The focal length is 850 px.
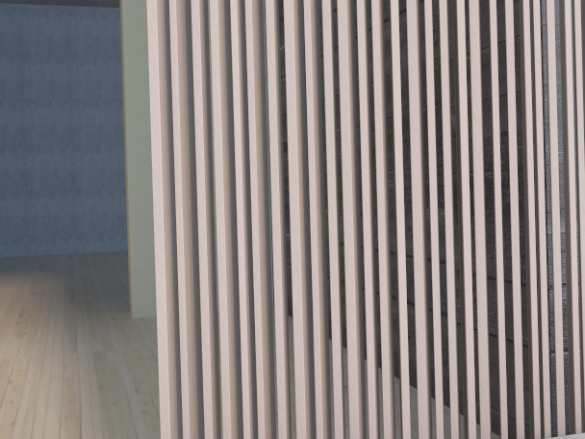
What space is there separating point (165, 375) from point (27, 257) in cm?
858

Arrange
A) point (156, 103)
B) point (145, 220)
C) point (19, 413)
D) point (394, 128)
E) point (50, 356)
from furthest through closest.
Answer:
point (145, 220), point (50, 356), point (19, 413), point (394, 128), point (156, 103)

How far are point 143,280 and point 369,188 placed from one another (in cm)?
357

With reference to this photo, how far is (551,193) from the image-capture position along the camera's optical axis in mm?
1465

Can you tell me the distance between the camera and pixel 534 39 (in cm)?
144

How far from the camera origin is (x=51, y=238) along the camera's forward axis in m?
9.76

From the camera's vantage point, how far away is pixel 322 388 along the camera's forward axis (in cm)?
137

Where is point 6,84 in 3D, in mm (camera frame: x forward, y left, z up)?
(9588, 3111, 1481)

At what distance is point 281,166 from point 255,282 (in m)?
0.19

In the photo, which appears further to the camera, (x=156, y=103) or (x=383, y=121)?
(x=383, y=121)

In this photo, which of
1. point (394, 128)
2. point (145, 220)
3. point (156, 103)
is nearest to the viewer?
point (156, 103)

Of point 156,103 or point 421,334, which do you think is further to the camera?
point 421,334

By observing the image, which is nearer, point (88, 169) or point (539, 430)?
point (539, 430)

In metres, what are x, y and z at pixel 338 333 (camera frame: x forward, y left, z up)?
(1.37, -0.07, -0.18)

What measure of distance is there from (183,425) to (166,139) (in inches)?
17.0

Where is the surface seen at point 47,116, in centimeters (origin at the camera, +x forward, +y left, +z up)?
(971, 270, 114)

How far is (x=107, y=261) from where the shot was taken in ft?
28.2

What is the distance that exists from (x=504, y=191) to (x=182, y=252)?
1187 mm

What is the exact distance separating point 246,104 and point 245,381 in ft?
1.42

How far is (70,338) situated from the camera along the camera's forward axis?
4224 mm

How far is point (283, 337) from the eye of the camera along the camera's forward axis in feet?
4.42

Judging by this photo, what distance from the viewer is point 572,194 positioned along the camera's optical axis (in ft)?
4.82

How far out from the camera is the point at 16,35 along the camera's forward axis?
960cm
